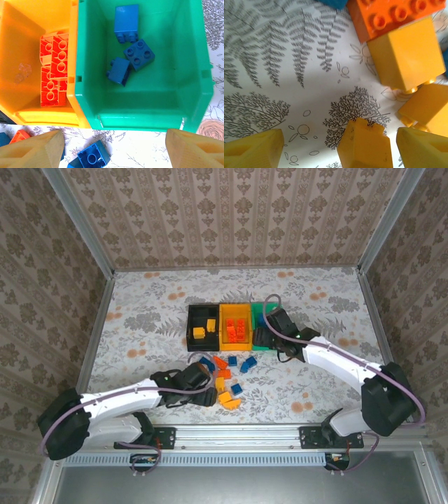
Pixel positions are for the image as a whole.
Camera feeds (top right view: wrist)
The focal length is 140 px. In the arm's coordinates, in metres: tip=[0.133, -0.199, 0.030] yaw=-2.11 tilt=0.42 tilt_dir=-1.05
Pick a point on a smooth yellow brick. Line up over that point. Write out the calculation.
Smooth yellow brick: at (364, 147)
Where the gripper would land: (334, 123)
Gap right in the image ≈ 0.015 m
Gap up in the image ≈ -0.007 m
Image right, in the arm's axes = (cos(yaw), sin(yaw)) = (cos(-2.11), sin(-2.11)) = (-0.513, -0.858)
Image up, in the arm's axes = (-sin(yaw), cos(yaw)) = (0.858, -0.513)
Move = gap right × image right + gap up × image up = 0.015 × (-0.513, -0.858) + (-0.007) × (0.858, -0.513) = (-0.014, -0.009) m
Target = tip + move = (0.133, -0.199) + (-0.014, -0.009) = (0.119, -0.208) m
Length of the move = √((-0.014)² + (-0.009)²) = 0.017 m
Lined up to begin with (within 0.02 m)? 0.017 < 0.02, so yes
